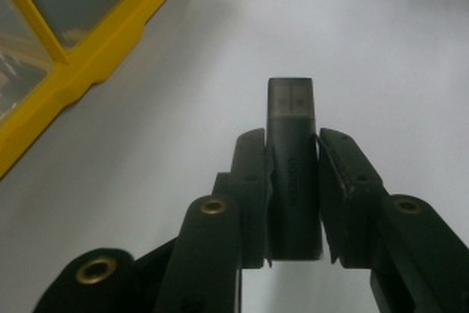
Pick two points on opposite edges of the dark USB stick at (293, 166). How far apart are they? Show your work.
Physical size ~ 5.2 cm
Endpoints: (292, 78), (295, 258)
Apparent size = sqrt((295 - 292)**2 + (258 - 78)**2) = 180 px
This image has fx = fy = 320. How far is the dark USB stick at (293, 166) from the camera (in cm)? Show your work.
Distance from the camera = focal length * physical size / apparent size = 320 * 5.2 / 180 = 9.2 cm
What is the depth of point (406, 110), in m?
0.233
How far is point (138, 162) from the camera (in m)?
0.197
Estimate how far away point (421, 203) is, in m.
0.070
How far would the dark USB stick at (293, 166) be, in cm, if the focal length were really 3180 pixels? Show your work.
Distance from the camera = focal length * physical size / apparent size = 3180 * 5.2 / 180 = 91.9 cm
